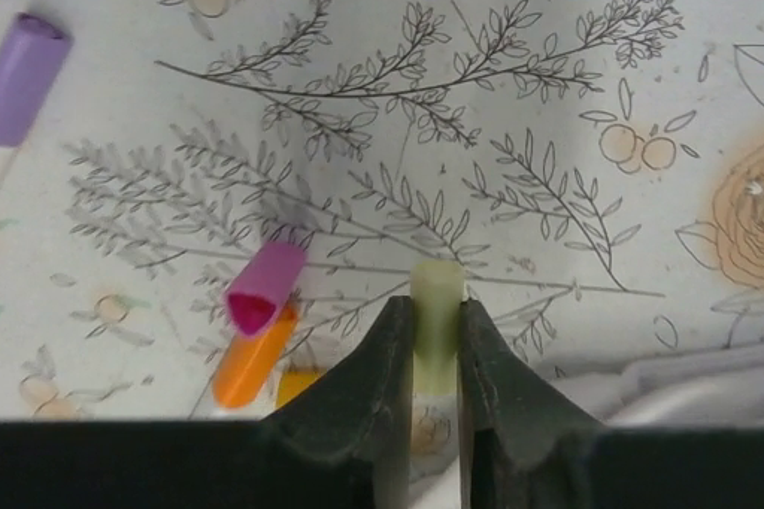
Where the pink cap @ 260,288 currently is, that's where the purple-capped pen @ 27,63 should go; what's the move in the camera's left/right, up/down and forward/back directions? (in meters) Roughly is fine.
Right: 0.05 m, down: 0.05 m, back: 0.00 m.
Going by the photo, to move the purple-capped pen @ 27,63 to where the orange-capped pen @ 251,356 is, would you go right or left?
Right.
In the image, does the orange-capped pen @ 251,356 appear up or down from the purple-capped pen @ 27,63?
Down.
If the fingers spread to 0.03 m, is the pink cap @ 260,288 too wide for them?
No.
